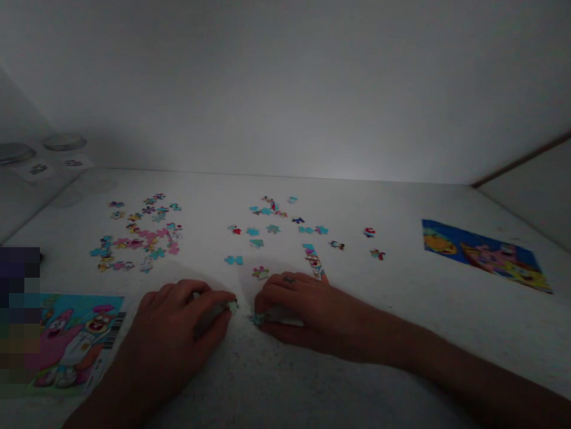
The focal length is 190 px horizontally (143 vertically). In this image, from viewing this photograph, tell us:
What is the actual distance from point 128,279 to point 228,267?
132 millimetres

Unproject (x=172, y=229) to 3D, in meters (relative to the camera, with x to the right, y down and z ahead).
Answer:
(-0.179, 0.032, 0.264)

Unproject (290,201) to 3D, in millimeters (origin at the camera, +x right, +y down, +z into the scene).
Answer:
(7, -35, 383)

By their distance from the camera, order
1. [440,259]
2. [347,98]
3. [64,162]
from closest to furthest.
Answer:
[64,162], [440,259], [347,98]

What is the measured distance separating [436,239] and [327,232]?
18.8 cm

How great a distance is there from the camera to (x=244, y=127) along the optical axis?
1.234 ft

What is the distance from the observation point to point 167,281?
0.691ft

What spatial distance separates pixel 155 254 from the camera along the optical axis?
227mm

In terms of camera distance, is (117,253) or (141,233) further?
(141,233)

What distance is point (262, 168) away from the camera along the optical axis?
1.314 ft

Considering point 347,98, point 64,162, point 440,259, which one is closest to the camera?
point 64,162

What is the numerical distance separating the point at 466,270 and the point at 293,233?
26.0 cm

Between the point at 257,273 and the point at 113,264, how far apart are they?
0.196 meters

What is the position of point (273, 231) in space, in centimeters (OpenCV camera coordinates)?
(-2.1, 3.7, 31.8)

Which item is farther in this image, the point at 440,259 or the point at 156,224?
the point at 440,259

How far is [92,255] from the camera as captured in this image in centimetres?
19.8

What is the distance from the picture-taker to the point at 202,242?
263 mm

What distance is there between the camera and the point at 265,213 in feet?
1.127

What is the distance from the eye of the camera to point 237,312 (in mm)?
211

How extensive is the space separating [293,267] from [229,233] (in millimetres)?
115

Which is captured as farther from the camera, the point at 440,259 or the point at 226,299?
the point at 440,259

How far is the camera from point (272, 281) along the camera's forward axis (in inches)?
8.68

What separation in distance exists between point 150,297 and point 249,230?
180mm
